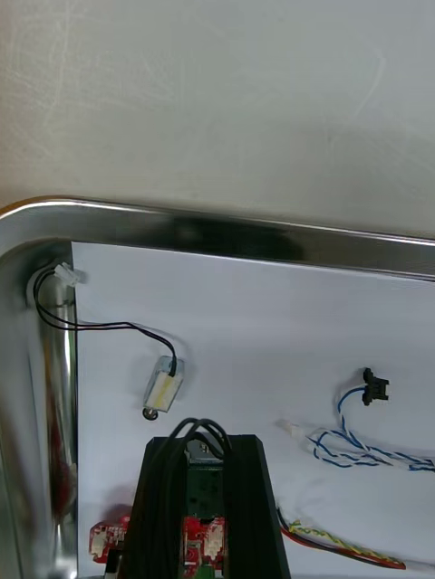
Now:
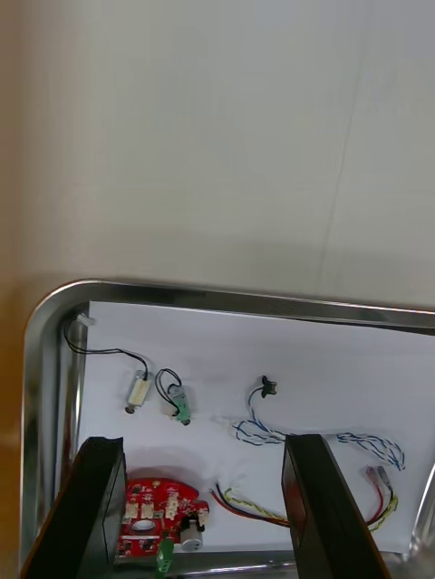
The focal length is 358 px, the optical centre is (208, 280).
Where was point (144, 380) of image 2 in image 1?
[171, 375]
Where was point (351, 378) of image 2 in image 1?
out of view
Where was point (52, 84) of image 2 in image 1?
out of view
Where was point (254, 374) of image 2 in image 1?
[350, 366]
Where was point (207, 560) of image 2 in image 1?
out of view
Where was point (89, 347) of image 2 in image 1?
[80, 320]
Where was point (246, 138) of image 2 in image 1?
out of view
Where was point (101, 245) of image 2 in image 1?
[87, 135]
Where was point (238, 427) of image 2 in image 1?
[318, 441]
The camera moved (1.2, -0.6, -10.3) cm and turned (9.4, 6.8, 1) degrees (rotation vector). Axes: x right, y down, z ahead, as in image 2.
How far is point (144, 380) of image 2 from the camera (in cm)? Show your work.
In image 1: (171, 375)
Lens distortion: small
Corrected for the turn = (171, 375) rotated by (-9.4, -6.8, -1) degrees = (126, 445)
Parallax in y = 445 - 380 = 65 px
Pixels from centre = 445 - 280 = 165 px
Depth = (focal length · move down - pixels from centre · move ahead) / parallax = (358 · (-0.6) - 165 · (-10.3)) / 65 = (-214.8 - (-1699.5)) / 65 = 1484.7 / 65 = 22.8 cm
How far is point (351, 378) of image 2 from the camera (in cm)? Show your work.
In image 1: out of view, so can't triangulate
Depth ≈ 27.1 cm
